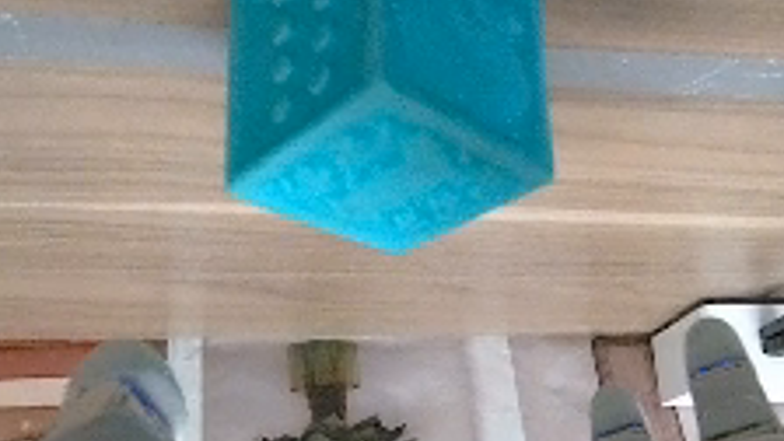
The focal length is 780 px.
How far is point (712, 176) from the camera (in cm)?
31.0
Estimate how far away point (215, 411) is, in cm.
44.9
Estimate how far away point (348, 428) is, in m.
0.46
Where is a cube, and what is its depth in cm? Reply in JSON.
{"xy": [386, 36], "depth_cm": 15.0}
